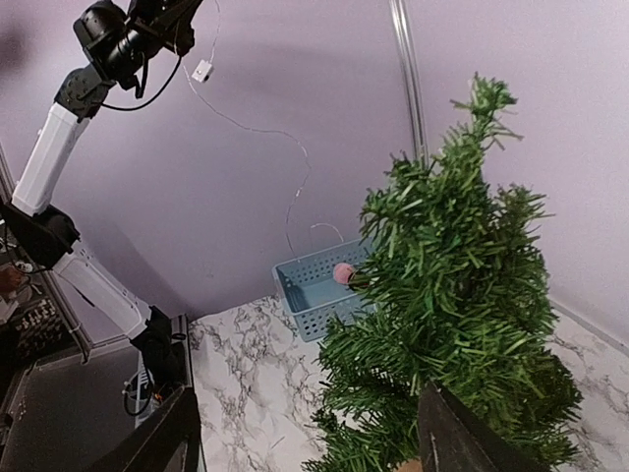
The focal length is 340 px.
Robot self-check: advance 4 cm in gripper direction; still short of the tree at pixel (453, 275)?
yes
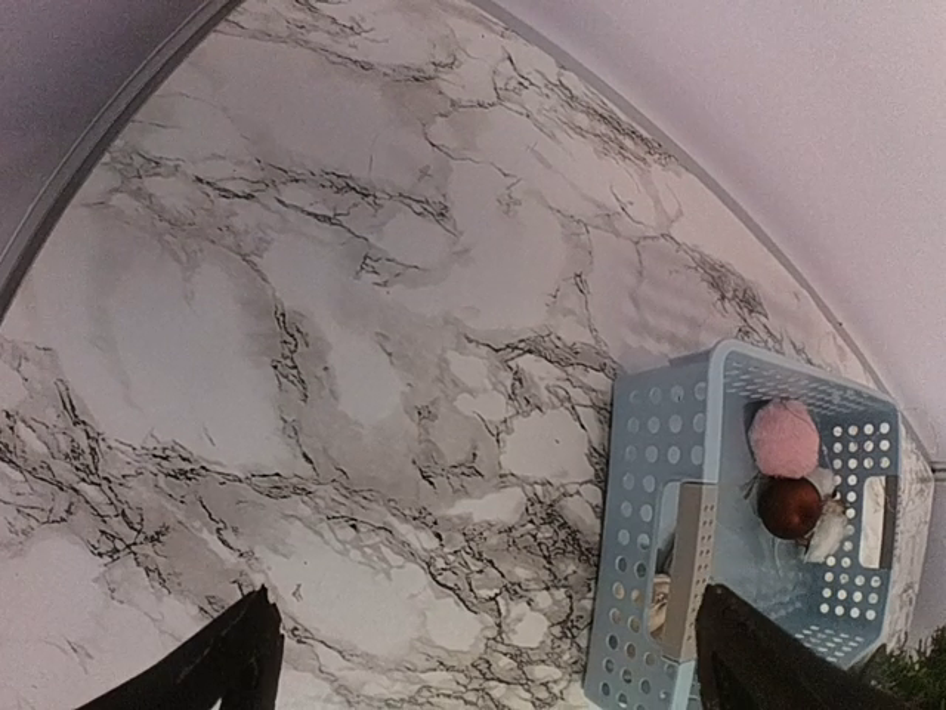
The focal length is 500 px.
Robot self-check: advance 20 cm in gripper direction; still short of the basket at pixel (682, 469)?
no
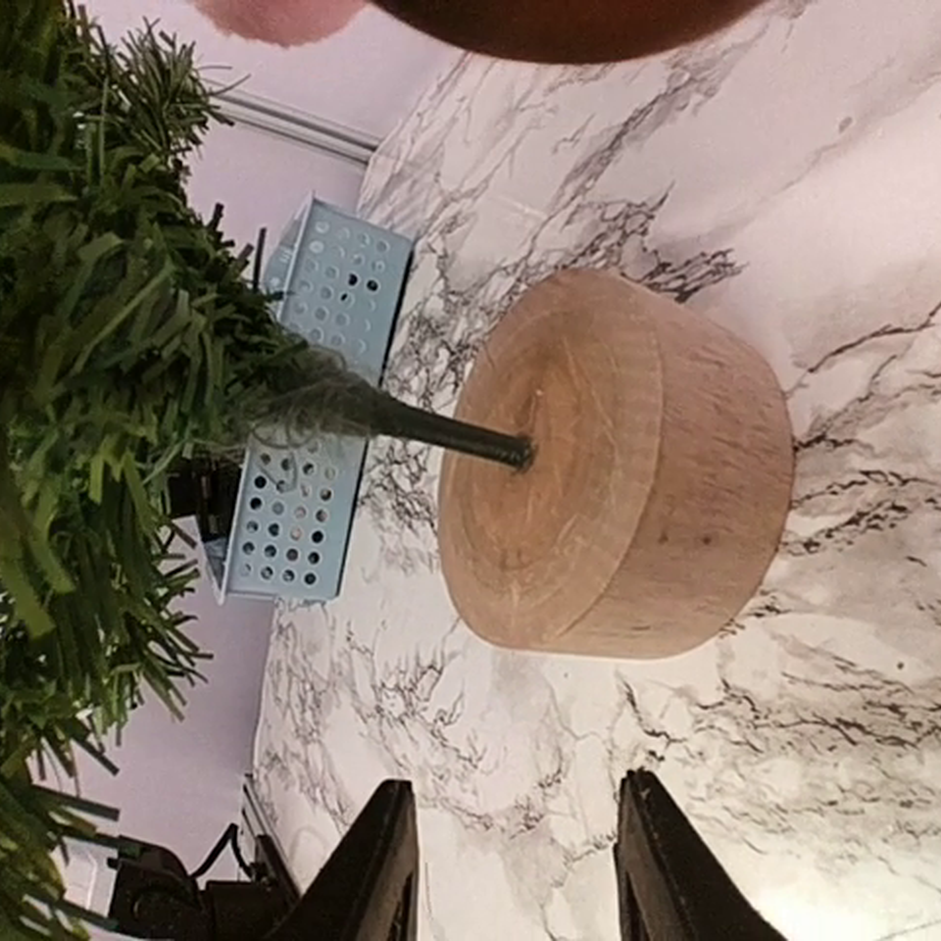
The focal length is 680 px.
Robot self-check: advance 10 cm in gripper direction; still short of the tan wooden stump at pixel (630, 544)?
no
